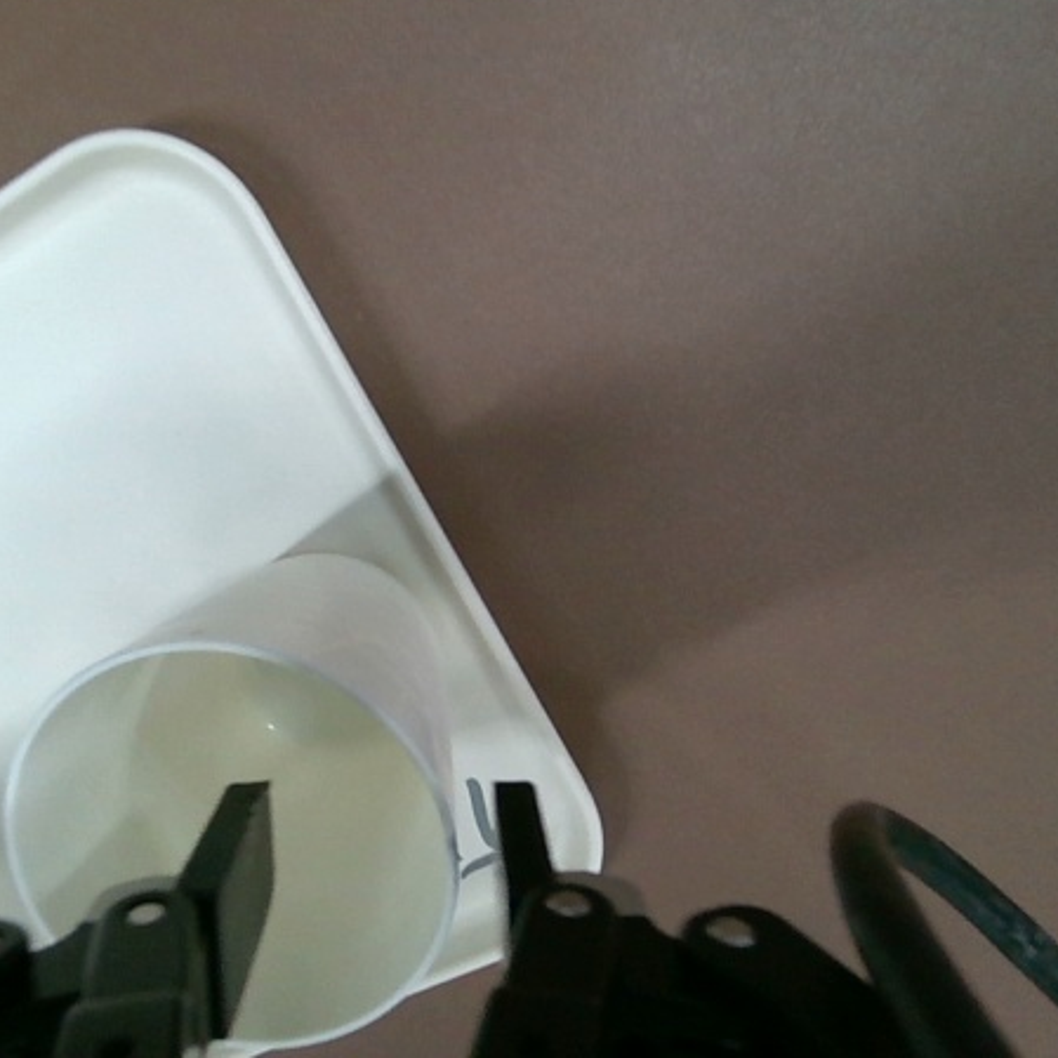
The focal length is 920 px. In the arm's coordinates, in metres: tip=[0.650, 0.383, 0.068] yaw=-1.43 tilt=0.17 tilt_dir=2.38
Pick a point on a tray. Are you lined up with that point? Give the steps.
Tray: at (90, 404)
Spot straight below the gripper: (426, 683)
Offset right in the picture: about -0.080 m
Offset up in the picture: about 0.069 m
Picture right, in the arm's axes = (cos(yaw), sin(yaw)) = (cos(-1.43), sin(-1.43)) = (0.140, -0.990)
Picture up, in the arm's axes = (-sin(yaw), cos(yaw)) = (0.990, 0.140)
Move = offset right * picture right + offset up * picture up = -0.080 * (0.140, -0.990) + 0.069 * (0.990, 0.140) = (0.057, 0.089) m
New position = tip + move = (0.650, 0.383) + (0.057, 0.089) = (0.707, 0.472) m
Length of the move = sqrt(0.057^2 + 0.089^2) = 0.106 m
Lined up (within 0.02 m)? 0.106 >= 0.02, so no
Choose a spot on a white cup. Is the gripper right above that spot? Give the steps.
White cup: at (368, 844)
Spot straight below the gripper: (426, 683)
Offset right in the picture: about -0.006 m
Offset up in the picture: about -0.016 m
Picture right, in the arm's axes = (cos(yaw), sin(yaw)) = (cos(-1.43), sin(-1.43)) = (0.140, -0.990)
Picture up, in the arm's axes = (-sin(yaw), cos(yaw)) = (0.990, 0.140)
Move = offset right * picture right + offset up * picture up = -0.006 * (0.140, -0.990) + (-0.016) * (0.990, 0.140) = (-0.017, 0.004) m
New position = tip + move = (0.650, 0.383) + (-0.017, 0.004) = (0.633, 0.387) m
Length of the move = sqrt((-0.017)^2 + 0.004^2) = 0.017 m
Lined up (within 0.02 m)? 0.017 < 0.02, so yes
